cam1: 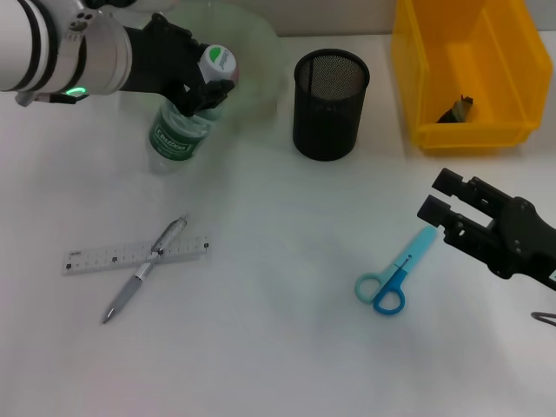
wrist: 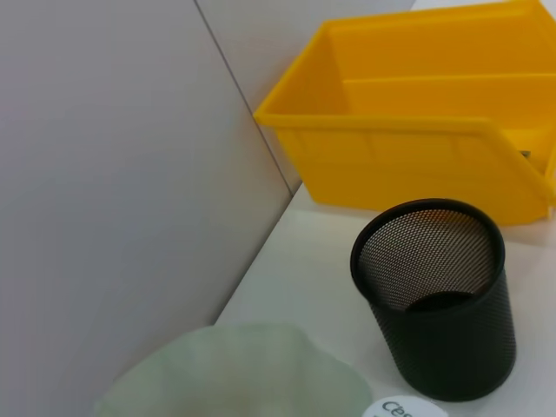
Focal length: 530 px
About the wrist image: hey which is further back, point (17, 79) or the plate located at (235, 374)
The plate located at (235, 374)
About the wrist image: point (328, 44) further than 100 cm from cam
No
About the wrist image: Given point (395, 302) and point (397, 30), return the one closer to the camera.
Point (395, 302)
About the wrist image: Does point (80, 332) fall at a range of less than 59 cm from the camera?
Yes
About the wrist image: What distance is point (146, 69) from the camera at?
37 cm
